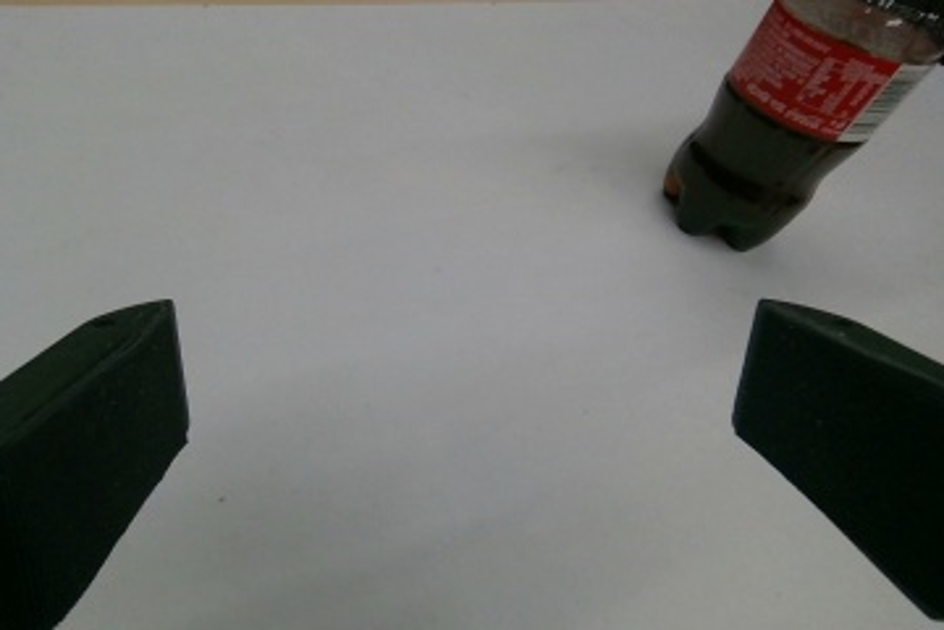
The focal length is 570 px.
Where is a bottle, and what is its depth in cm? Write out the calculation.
Position in the image: (785, 124)
Edge pixels: (747, 46), (858, 149)
Size in the image = √((858 − 747)² + (149 − 46)²) = 151 px
Real size ≈ 6.2 cm
Depth = focal length × real size ÷ size in the image = 570 × 6.2 ÷ 151 = 23.4 cm
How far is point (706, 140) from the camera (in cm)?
25.5
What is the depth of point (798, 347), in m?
0.08
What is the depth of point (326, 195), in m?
0.24
